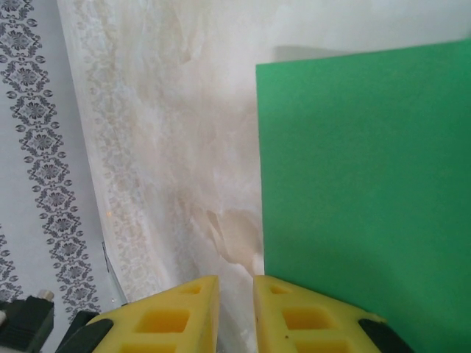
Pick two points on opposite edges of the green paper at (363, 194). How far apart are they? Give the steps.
Actual size ≈ 5.6 cm
Endpoints: (363, 54), (363, 307)
Apparent size = 307 - 54 = 253 px
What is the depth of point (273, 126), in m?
0.08
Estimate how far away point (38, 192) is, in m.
0.56
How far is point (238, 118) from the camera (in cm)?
9.5
